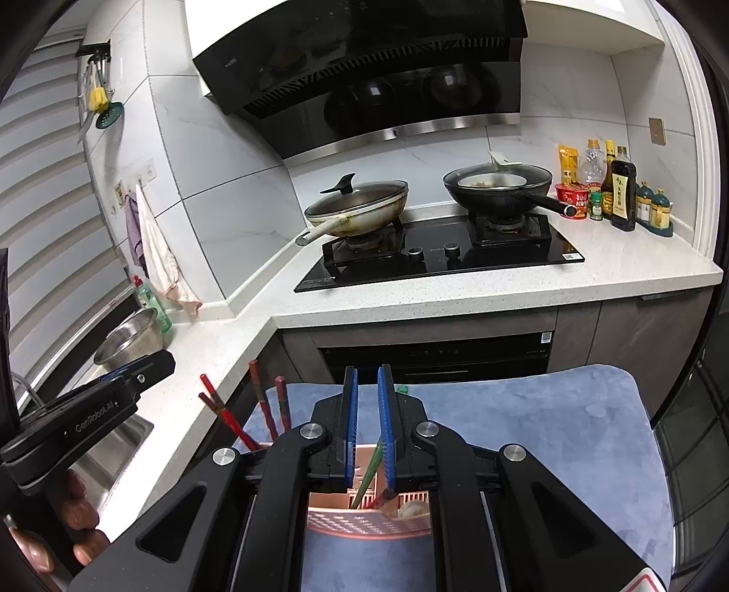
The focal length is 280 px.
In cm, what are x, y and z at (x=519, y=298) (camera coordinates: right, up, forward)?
(30.8, 1.6, 51.2)

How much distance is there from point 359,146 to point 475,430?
943mm

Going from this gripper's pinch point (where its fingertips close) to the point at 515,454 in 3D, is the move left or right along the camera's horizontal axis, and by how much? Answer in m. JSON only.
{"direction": "right", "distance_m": 0.041}

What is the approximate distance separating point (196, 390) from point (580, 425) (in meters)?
0.694

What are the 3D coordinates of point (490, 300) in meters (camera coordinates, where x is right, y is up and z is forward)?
(0.250, 0.011, 0.532)

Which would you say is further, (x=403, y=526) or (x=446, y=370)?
(x=446, y=370)

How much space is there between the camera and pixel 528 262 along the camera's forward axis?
0.577 metres

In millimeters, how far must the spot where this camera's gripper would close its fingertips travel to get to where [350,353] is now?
598

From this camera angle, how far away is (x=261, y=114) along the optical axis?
2.448 ft

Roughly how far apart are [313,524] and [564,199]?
3.483ft

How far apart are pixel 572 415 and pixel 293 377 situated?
2.276 feet

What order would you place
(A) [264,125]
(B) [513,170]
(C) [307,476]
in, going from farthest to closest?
(A) [264,125] > (B) [513,170] > (C) [307,476]

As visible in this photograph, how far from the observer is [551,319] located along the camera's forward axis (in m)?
0.533

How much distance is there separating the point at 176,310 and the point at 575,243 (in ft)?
4.086

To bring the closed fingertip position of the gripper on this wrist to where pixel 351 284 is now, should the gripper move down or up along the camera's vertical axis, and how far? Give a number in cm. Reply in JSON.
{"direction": "up", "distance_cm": 9.1}

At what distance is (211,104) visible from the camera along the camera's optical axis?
0.617 meters

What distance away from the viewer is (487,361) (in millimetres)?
638

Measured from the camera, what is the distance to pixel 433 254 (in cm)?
73.5

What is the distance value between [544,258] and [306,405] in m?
0.614

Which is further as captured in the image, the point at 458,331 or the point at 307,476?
the point at 458,331

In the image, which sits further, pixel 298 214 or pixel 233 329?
pixel 298 214

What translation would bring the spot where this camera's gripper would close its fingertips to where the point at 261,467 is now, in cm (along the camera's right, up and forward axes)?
(-3.2, -1.1, -6.1)

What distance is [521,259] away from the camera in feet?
1.963

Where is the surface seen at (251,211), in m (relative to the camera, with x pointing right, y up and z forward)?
(-0.379, 0.312, 0.841)

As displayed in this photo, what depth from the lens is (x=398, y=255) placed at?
2.567 feet

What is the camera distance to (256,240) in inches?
33.91

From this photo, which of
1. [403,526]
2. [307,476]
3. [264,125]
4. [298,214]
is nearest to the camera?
[307,476]
